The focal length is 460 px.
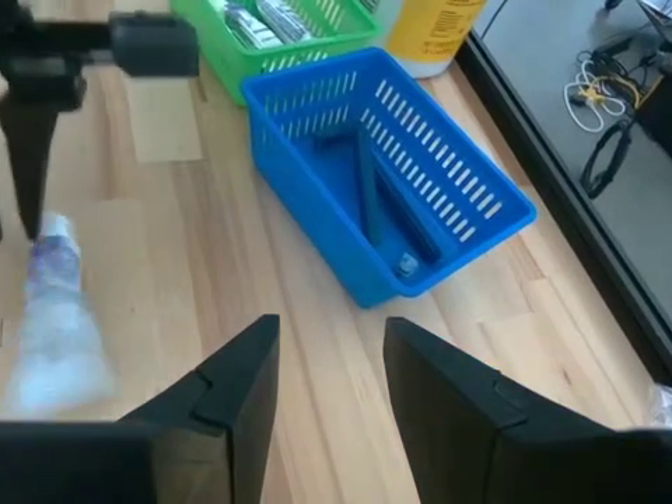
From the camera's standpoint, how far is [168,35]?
0.168m

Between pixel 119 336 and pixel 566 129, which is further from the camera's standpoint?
pixel 566 129

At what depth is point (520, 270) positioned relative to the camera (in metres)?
0.320

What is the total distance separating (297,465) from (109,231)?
6.20 inches

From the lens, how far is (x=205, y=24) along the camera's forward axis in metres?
0.305

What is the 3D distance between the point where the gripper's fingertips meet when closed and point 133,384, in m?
0.144

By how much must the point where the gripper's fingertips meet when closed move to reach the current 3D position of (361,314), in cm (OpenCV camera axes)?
(1.3, 1.7, 15.5)

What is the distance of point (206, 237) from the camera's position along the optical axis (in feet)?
0.849

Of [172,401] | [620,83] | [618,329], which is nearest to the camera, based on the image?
[172,401]

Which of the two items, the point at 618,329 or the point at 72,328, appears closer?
the point at 72,328

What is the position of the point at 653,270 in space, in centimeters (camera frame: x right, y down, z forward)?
(106.8, 6.4, 161.9)

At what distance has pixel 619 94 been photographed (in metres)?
2.144

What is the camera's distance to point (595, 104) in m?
2.081

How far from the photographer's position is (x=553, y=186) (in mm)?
357

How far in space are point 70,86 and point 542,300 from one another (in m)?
0.296

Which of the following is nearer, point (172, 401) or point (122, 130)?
point (172, 401)

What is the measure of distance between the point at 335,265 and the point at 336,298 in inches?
0.77

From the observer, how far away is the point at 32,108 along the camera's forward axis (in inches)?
6.56

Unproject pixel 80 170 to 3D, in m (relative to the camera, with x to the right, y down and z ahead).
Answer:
(-0.150, -0.048, 0.255)

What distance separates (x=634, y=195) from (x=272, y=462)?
1.997 meters

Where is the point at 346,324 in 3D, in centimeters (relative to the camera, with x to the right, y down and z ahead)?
(0.5, 4.1, 25.9)

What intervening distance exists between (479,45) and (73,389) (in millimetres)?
412

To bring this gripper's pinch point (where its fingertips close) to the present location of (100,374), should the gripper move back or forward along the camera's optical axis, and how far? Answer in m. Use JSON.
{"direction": "forward", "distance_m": 0.088}

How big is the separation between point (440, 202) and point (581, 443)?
0.271m

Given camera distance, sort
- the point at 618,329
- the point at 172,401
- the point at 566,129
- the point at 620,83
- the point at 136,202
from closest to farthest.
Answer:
the point at 172,401, the point at 136,202, the point at 618,329, the point at 566,129, the point at 620,83

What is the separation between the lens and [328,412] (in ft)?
0.753

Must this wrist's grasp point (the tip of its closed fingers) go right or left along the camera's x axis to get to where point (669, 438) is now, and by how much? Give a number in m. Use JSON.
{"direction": "right", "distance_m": 0.025}
